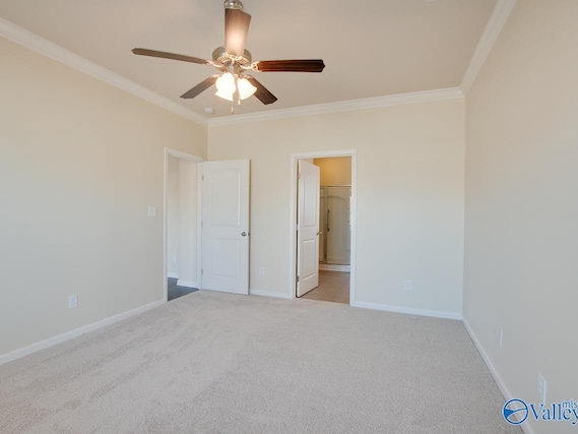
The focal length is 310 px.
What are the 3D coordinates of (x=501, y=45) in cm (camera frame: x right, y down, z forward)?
(157, -128, 235)

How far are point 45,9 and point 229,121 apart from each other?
106 inches

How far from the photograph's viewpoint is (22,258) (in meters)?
2.48

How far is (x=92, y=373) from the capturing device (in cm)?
227

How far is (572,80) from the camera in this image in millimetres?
1385

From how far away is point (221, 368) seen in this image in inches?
95.1

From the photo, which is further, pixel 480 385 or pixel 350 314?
pixel 350 314

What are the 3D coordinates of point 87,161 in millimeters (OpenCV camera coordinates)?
(-2036, -564, 3005)

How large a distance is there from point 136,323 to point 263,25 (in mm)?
3179

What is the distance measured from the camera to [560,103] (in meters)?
1.48

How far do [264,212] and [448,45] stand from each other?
9.66 feet

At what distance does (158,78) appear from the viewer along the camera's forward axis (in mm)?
3326

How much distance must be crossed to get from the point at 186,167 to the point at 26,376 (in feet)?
11.6

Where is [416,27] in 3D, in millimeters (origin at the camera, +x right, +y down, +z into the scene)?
(1006, -1492, 2462)

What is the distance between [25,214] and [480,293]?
13.2 feet

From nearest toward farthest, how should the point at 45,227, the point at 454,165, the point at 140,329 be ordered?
1. the point at 45,227
2. the point at 140,329
3. the point at 454,165

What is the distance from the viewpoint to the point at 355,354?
274cm

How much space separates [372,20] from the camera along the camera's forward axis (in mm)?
2366

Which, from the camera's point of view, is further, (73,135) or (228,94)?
(73,135)

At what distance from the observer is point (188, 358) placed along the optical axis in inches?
101

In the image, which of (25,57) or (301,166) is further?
(301,166)

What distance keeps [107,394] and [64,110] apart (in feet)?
8.18

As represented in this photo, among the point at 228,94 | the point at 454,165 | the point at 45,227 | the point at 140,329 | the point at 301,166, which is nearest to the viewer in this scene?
the point at 228,94
